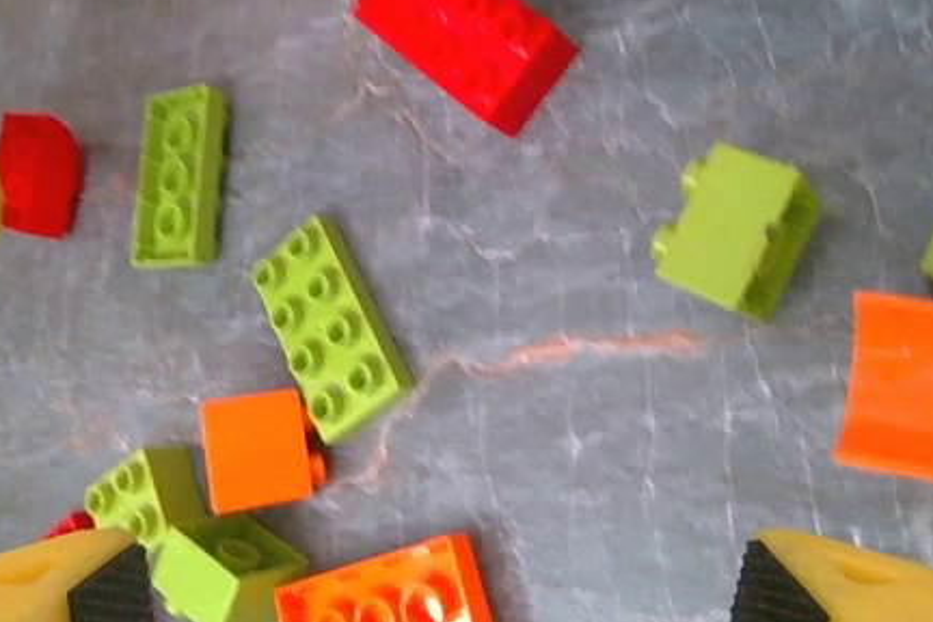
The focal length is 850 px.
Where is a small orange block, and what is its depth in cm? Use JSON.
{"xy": [260, 450], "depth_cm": 24.7}
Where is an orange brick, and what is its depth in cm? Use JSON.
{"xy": [389, 616], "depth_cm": 22.4}
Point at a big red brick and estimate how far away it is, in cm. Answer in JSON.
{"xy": [467, 29], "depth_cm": 23.5}
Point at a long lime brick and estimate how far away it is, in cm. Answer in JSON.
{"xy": [327, 327], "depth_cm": 25.2}
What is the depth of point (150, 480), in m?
0.272
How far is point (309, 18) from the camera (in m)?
0.295
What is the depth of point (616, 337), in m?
0.217
